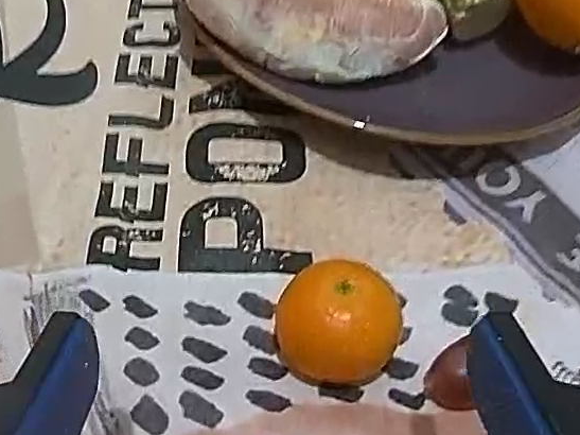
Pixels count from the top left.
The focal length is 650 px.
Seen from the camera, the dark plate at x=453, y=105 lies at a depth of 23.6 centimeters.
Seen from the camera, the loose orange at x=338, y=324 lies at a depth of 15.9 centimeters.
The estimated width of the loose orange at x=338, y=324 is 3.4 centimeters.
